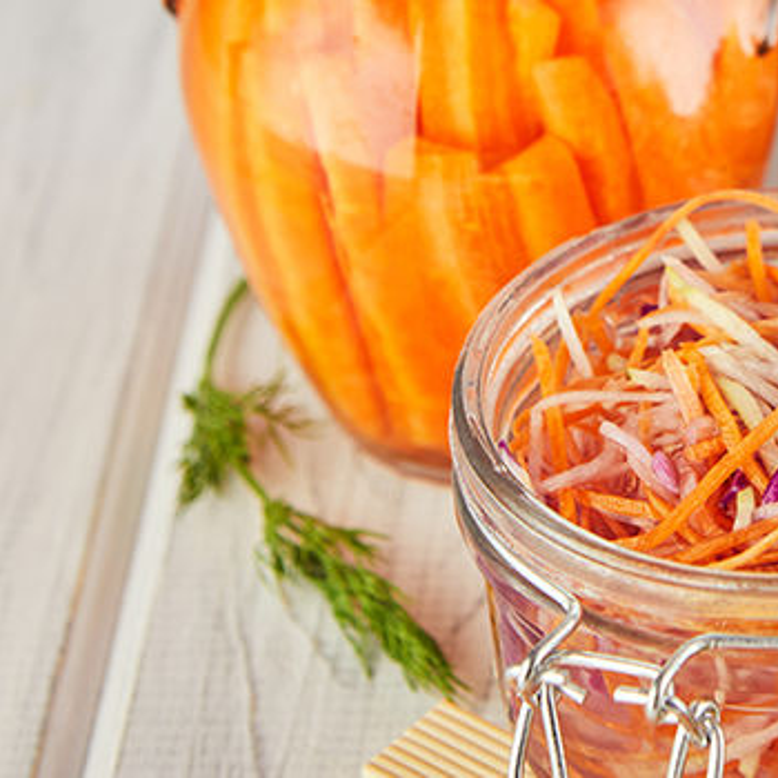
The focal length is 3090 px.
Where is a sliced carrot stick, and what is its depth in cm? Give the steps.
Pixel: (303, 250)
Edge pixels: (250, 54), (356, 432)
Size in pixels = √((356 - 250)² + (432 - 54)²) = 393 px
Actual size ≈ 6.5 cm
Distance = focal length × actual size / size in pixels = 3090 × 6.5 / 393 = 51.1 cm
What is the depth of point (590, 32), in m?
0.486
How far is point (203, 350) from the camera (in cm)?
59.1
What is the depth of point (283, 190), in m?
0.499
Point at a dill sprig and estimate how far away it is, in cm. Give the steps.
Pixel: (296, 527)
Edge pixels: (203, 354), (439, 692)
Size in pixels = √((439 - 203)² + (692 - 354)²) = 412 px
Actual size ≈ 7.1 cm
Distance = focal length × actual size / size in pixels = 3090 × 7.1 / 412 = 53.2 cm
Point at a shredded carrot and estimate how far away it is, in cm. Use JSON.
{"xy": [687, 214], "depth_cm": 47.5}
